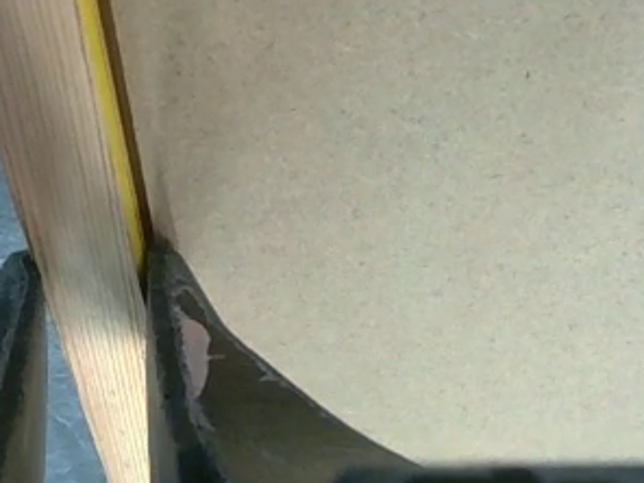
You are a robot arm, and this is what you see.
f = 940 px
Say whether point [457, 351] sits closer to the lens than point [3, 94] does. Format: JSON
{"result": false}
How far is point [492, 192] located from point [542, 340]? Report lengths in cm. Format: JSON
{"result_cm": 5}
Which sits in front relative to the camera, point [492, 192] or point [59, 138]? Format: JSON
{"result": "point [59, 138]"}
Which lies at a shorter distance from the camera: point [190, 244] or point [390, 344]? Format: JSON
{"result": "point [190, 244]"}
